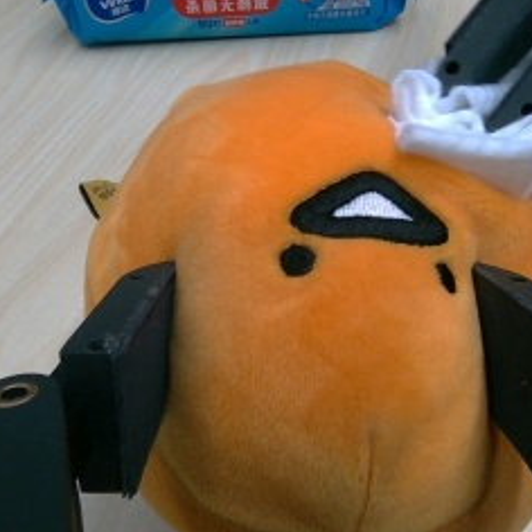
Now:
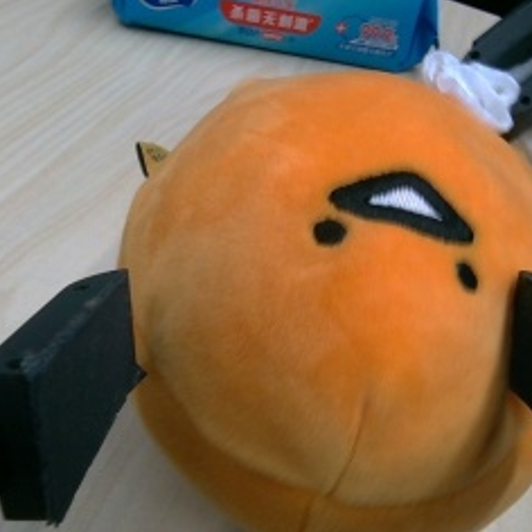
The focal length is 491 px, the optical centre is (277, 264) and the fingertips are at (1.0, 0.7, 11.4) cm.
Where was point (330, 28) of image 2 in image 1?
[292, 0]
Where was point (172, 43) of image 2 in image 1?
[136, 53]
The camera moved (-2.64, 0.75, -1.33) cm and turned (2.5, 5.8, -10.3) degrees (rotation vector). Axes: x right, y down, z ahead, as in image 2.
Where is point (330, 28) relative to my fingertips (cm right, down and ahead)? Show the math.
Same point in image 1: (292, 0)
Lens distortion: small
Without the rotation = (292, 0) rotated by (-2.5, -5.8, 10.3) degrees = (287, 30)
Disparity in x = 287 - 330 = -43 px
Pixels from centre = 287 - 277 = 10 px
Depth = (focal length * move right - pixels from centre * move ahead) / disparity = (491 * (-2.64) - 10 * (-1.33)) / (-43) = (-1296.24 - (-13.3)) / (-43) = -1282.94 / (-43) = 29.8 cm
Right of the camera = (x - centre x) * depth / focal length = (330 - 277) * 29.8 / 491 = 3.2 cm
Down from the camera = (y - centre y) * depth / focal length = (28 - 264) * 29.8 / 491 = -14.3 cm
Offset = (right, down, depth) - fingertips = (3.2, -14.3, 29.8) - (1.0, 0.7, 11.4) = (2.2, -15.0, 18.4) cm
Between the fingers? no
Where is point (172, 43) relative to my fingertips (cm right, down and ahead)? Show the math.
Same point in image 1: (136, 53)
Lens distortion: small
Without the rotation = (136, 53) rotated by (-2.5, -5.8, 10.3) degrees = (123, 45)
Disparity in x = 123 - 172 = -49 px
Pixels from centre = 123 - 277 = -154 px
Depth = (focal length * move right - pixels from centre * move ahead) / disparity = (491 * (-2.64) - (-154) * (-1.33)) / (-49) = (-1296.24 - 204.82) / (-49) = -1501.06 / (-49) = 30.6 cm
Right of the camera = (x - centre x) * depth / focal length = (172 - 277) * 30.6 / 491 = -6.5 cm
Down from the camera = (y - centre y) * depth / focal length = (43 - 264) * 30.6 / 491 = -13.8 cm
Offset = (right, down, depth) - fingertips = (-6.5, -13.8, 30.6) - (1.0, 0.7, 11.4) = (-7.5, -14.5, 19.2) cm
Between the fingers? no
